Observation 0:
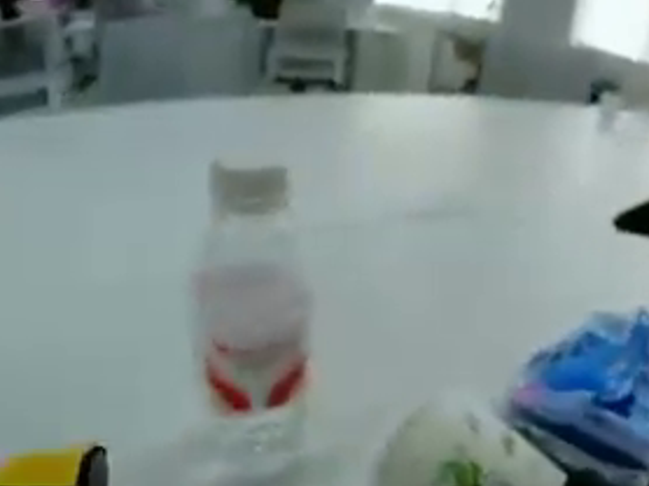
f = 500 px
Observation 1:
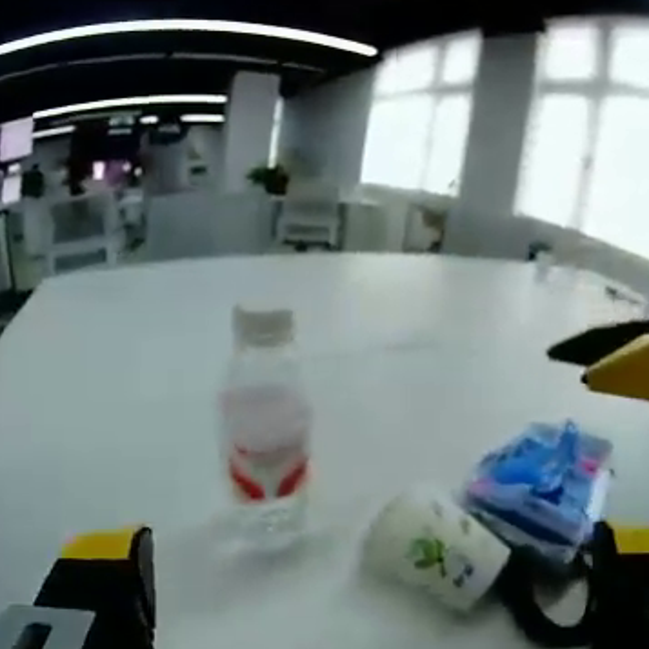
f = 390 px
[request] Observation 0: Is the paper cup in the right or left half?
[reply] right
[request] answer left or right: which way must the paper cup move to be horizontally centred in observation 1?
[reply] left
